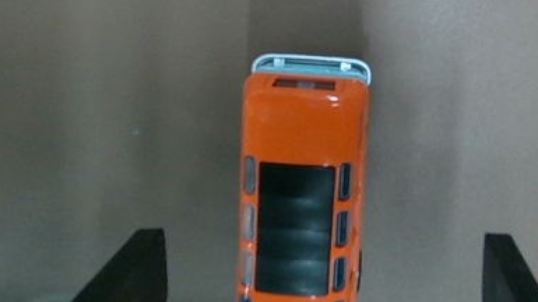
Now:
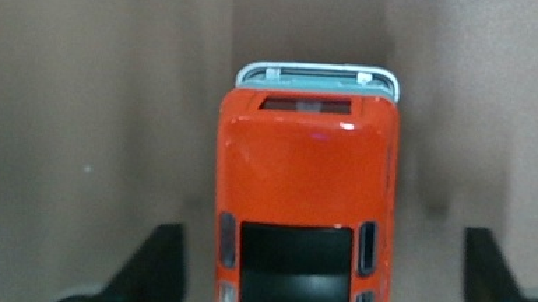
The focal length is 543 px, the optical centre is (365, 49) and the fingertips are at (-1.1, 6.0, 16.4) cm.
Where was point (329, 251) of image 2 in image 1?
[318, 182]
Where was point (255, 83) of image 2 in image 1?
[266, 69]
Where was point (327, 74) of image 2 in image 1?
[319, 63]
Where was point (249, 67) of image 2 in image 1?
[261, 57]
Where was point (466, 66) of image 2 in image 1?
[421, 58]
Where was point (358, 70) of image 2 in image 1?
[341, 61]
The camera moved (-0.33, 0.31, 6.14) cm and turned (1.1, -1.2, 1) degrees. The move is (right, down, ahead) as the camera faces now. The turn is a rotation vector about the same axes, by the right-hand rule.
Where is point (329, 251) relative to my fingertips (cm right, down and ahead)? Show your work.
In image 1: (318, 182)
Lens distortion: small
Corrected for the turn = (318, 182) rotated by (-1.1, 1.2, -1) degrees = (332, 194)
Parallax in y = 194 - 251 = -57 px
Pixels from centre = 194 - 49 = 145 px
Depth = (focal length * move down - pixels from centre * move ahead) / parallax = (543 * 0.31 - 145 * 6.14) / (-57) = (168.33 - 890.3) / (-57) = -721.97 / (-57) = 12.7 cm
Right of the camera = (x - centre x) * depth / focal length = (329 - 365) * 12.7 / 543 = -0.8 cm
Down from the camera = (y - centre y) * depth / focal length = (251 - 49) * 12.7 / 543 = 4.7 cm
From the fingertips = (right, down, depth) - fingertips = (-0.8, 4.7, 12.7) - (-1.1, 6.0, 16.4) = (0.3, -1.3, -3.7) cm
Between the fingers? maybe
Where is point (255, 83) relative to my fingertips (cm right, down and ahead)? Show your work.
In image 1: (266, 69)
Lens distortion: small
Corrected for the turn = (266, 69) rotated by (-1.1, 1.2, -1) degrees = (278, 81)
Parallax in x = 278 - 255 = 23 px
Pixels from centre = 278 - 365 = -87 px
Depth = (focal length * move right - pixels from centre * move ahead) / parallax = (543 * (-0.33) - (-87) * 6.14) / 23 = (-179.19 - (-534.18)) / 23 = 354.99 / 23 = 15.4 cm
Right of the camera = (x - centre x) * depth / focal length = (255 - 365) * 15.4 / 543 = -3.1 cm
Down from the camera = (y - centre y) * depth / focal length = (83 - 49) * 15.4 / 543 = 1.0 cm
From the fingertips = (right, down, depth) - fingertips = (-3.1, 1.0, 15.4) - (-1.1, 6.0, 16.4) = (-2.0, -5.0, -1.0) cm
Between the fingers? no
